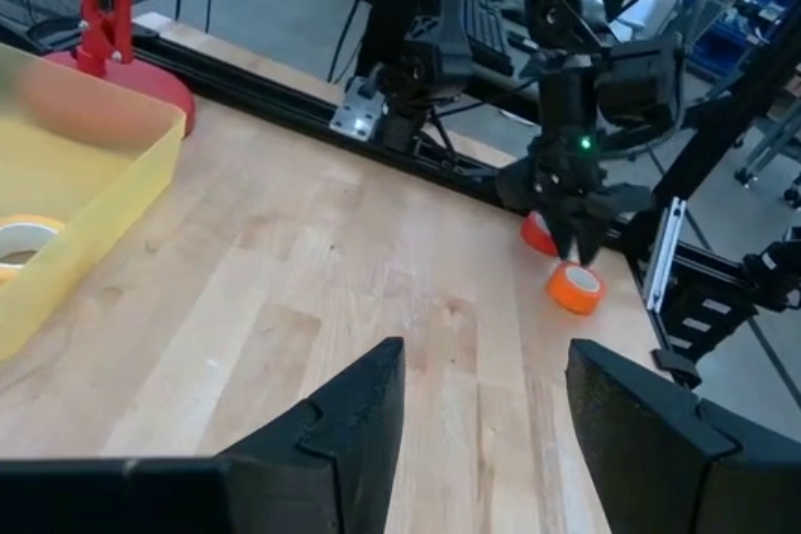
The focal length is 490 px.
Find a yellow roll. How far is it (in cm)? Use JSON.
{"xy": [18, 233], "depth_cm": 32.4}
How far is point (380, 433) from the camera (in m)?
0.081
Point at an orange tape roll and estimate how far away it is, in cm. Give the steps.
Location: (576, 286)
Edge pixels: (553, 273), (599, 302)
Span in the image = sqrt((599 - 553)^2 + (302 - 273)^2) = 54 px
True span ≈ 6.0 cm
Distance from the camera = focal length * true span / span in the image = 490 * 6.0 / 54 = 54.4 cm
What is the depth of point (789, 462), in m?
0.054
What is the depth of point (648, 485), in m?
0.072
